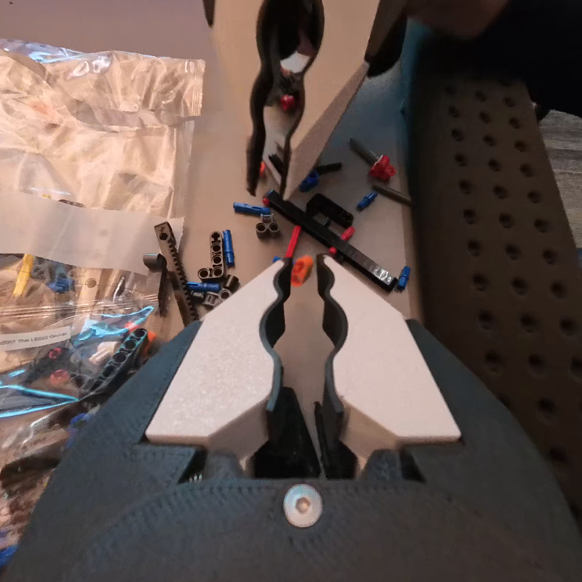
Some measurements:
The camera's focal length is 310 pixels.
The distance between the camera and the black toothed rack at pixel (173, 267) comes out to 0.179 m.
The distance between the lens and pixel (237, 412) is 0.068 m.
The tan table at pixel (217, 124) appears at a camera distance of 0.232 m.
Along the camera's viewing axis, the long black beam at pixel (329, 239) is 0.192 m out.
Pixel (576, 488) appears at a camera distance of 0.131 m.
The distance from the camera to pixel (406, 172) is 0.220 m.
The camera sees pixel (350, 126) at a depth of 0.235 m.
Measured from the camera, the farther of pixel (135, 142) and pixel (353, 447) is pixel (135, 142).
